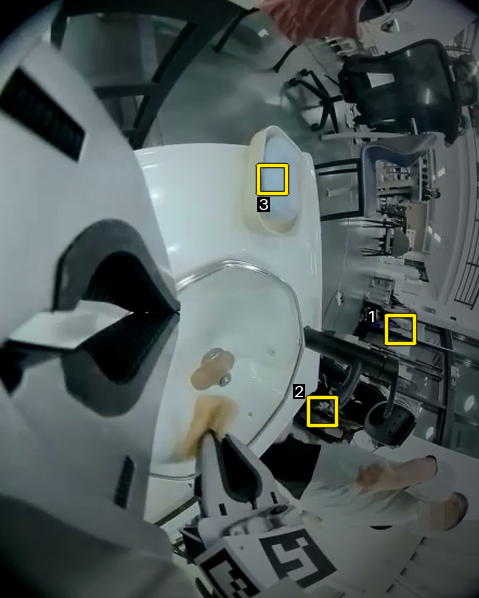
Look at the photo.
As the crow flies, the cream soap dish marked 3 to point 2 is 213.3 cm.
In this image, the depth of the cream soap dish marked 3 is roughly 13.1 cm.
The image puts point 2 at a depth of 147.7 cm.
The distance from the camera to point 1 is 270.5 cm.
